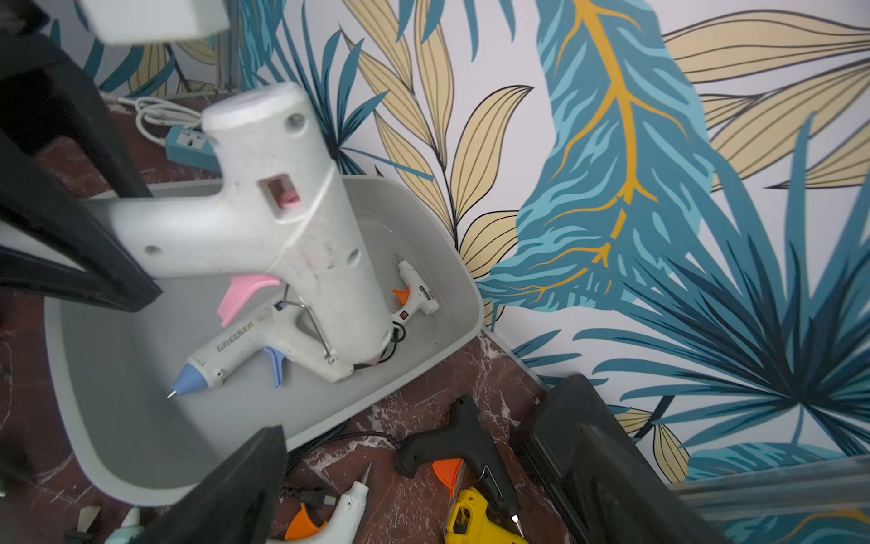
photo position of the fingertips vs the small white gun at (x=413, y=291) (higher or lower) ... lower
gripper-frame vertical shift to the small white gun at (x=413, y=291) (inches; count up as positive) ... -7
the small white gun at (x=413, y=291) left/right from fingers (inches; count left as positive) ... +1
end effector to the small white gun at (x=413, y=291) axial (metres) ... 0.40
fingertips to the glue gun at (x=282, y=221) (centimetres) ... 9
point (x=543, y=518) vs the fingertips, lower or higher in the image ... lower
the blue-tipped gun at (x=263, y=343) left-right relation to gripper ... left
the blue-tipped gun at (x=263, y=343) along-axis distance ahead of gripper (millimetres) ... 231
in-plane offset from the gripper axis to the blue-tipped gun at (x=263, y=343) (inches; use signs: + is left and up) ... (+8, -6)
